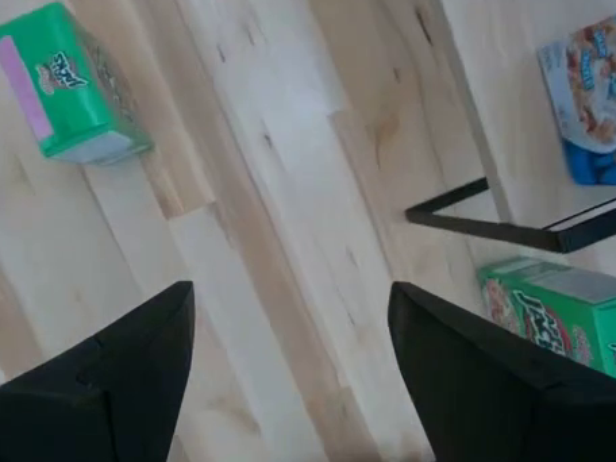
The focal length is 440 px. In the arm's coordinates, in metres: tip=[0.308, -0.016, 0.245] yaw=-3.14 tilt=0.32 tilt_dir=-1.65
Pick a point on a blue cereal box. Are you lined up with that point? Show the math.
Blue cereal box: at (613, 66)
Going straight down, the gripper lands at: (257, 237)
Error right in the image ~ 0.142 m
Error up in the image ~ 0.083 m
Image right, in the arm's axes = (cos(yaw), sin(yaw)) = (cos(-3.14), sin(-3.14)) = (-1.000, -0.002)
Image up, in the arm's axes = (-sin(yaw), cos(yaw)) = (0.002, -1.000)
Move = error right * image right + error up * image up = 0.142 * (-1.000, -0.002) + 0.083 * (0.002, -1.000) = (-0.142, -0.083) m
Goal = tip + move = (0.308, -0.016) + (-0.142, -0.083) = (0.166, -0.099) m
Distance to move = sqrt((-0.142)**2 + (-0.083)**2) = 0.164 m
Lined up (within 0.02 m)? 0.164 >= 0.02, so no
